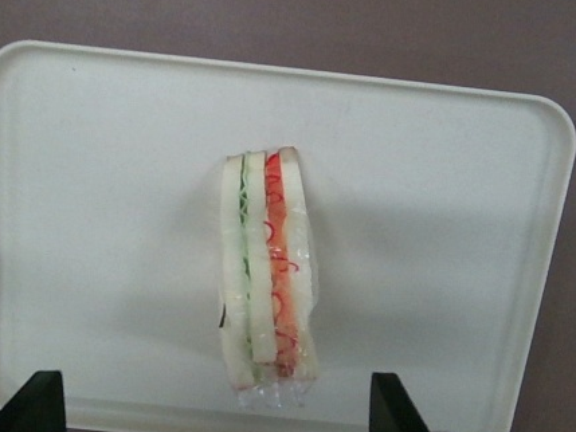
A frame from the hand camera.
1. how far away is the point at x=556, y=137 from the camera in this shot
Use centimeters. Tell me briefly.
Close to 34.6 cm.
2. Distance of the point at x=231, y=164 relative to the point at x=556, y=137? Use centimeters. Tell me briefly.
About 21.2 cm, straight-line.
3. What's the distance between the point at x=430, y=75 and the point at x=46, y=330? Use centimeters. Tell me briefly.
Around 31.4 cm, point to point.
4. What is the distance between the camera and the point at x=46, y=330? Use centimeters. Tell me briefly.
Around 36.1 cm.
5. Can you tell how far the point at x=231, y=164 is from the camera? Use centimeters. Tell me briefly.
33.6 cm.
6. Estimate the distance between the camera and the point at x=7, y=298. Use centimeters. Tell me briefly.
Roughly 35.4 cm from the viewpoint.
